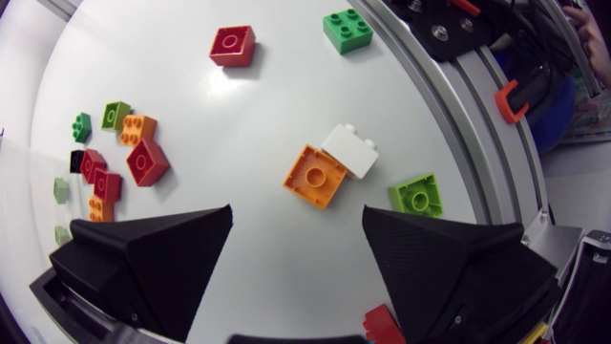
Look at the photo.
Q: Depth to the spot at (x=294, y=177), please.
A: Depth: 144mm.
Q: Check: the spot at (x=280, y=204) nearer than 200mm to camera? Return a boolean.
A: True
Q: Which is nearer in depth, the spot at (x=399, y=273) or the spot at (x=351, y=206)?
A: The spot at (x=399, y=273), it seems.
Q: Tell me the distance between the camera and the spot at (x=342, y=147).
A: Looks like 129mm.
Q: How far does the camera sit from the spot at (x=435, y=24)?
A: 116mm or so.
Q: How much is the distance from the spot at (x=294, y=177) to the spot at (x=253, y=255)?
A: It's about 74mm.
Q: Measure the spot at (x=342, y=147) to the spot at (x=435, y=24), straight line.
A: Roughly 123mm.
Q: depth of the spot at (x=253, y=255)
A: The depth is 156mm.
